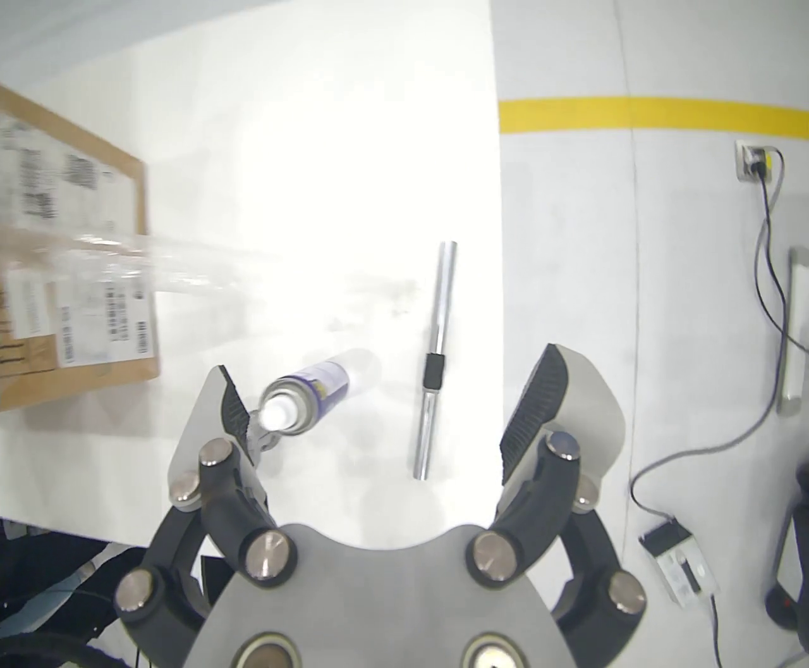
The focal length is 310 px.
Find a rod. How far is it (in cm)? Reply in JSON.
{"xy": [437, 359], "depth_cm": 28.0}
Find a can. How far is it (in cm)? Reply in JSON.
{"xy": [310, 393], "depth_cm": 21.9}
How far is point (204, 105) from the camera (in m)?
0.310
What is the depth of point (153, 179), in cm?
32.3
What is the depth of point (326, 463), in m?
0.319
